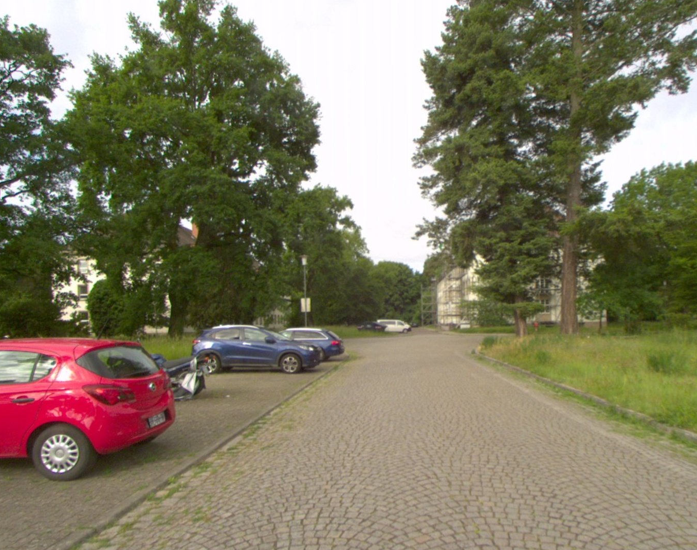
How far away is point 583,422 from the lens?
714 cm

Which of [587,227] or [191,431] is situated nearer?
[191,431]

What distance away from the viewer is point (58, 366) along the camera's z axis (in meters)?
5.29

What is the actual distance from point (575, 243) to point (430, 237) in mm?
10528

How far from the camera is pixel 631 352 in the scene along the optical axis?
13971 millimetres

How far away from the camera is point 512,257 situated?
25383mm

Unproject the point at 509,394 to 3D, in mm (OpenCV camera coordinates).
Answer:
(3678, 2693, 9958)

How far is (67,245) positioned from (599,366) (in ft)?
82.3

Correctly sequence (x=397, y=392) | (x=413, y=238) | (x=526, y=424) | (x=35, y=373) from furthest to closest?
(x=413, y=238) → (x=397, y=392) → (x=526, y=424) → (x=35, y=373)

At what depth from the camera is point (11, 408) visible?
16.7 ft

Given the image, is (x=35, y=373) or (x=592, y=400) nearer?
(x=35, y=373)

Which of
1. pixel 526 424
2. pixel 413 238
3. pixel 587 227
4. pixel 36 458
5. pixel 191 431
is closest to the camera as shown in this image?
pixel 36 458

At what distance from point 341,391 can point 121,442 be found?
6.60 meters

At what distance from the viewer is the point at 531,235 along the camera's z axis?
26.0 metres

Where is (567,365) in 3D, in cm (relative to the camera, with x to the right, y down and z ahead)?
(601, 246, 1192)

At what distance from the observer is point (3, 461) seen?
501cm

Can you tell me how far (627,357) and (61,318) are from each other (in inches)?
1376

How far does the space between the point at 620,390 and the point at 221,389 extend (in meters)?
9.68

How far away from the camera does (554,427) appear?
6.81m

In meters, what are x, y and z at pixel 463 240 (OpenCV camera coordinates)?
(6.76, -1.93, 26.60)

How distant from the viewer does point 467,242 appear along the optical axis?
26602mm

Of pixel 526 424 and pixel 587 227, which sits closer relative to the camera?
pixel 526 424

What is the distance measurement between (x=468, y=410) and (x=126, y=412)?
543 centimetres
